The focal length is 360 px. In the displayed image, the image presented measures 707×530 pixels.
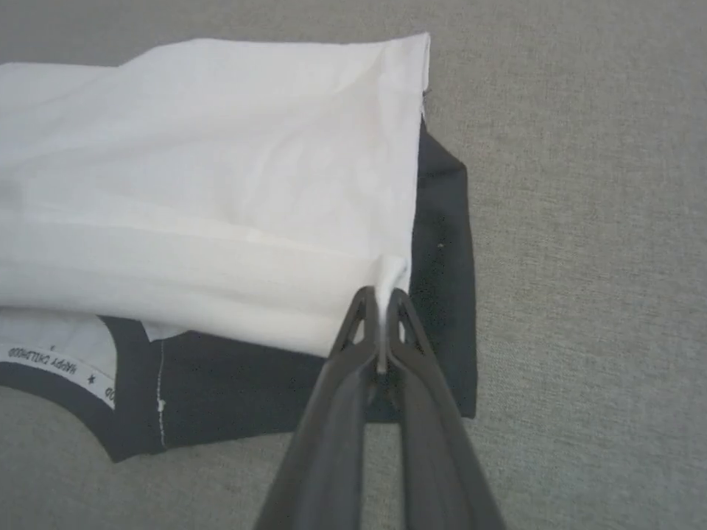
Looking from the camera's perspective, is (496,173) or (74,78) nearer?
(496,173)

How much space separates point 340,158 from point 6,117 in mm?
238

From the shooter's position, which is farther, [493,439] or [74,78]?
[74,78]

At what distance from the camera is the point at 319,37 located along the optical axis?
25.8 cm

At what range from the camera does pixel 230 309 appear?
0.461ft

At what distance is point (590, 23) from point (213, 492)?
0.339m

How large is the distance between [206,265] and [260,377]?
54 mm

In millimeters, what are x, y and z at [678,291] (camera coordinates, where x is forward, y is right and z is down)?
(146, 137, 11)

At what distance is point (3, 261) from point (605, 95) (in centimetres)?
31.7

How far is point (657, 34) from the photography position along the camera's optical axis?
214 mm

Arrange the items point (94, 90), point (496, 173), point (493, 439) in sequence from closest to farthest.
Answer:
1. point (493, 439)
2. point (496, 173)
3. point (94, 90)

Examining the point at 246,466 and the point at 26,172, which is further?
the point at 26,172

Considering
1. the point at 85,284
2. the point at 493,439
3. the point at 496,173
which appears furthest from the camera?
the point at 496,173

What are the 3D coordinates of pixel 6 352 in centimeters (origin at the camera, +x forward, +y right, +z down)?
(19.3, -18.5, 4.7)

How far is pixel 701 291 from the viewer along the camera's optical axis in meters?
0.144

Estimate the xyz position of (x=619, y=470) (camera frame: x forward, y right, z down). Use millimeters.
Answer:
(124, 95, 74)

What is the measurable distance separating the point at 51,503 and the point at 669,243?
0.982 feet

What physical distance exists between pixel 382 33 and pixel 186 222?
19.4 cm

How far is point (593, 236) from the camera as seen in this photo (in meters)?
0.160

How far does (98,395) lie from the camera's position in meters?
0.173

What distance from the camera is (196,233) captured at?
0.152m

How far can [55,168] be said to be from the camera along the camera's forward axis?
0.624 ft

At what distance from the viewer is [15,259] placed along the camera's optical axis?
0.545 ft
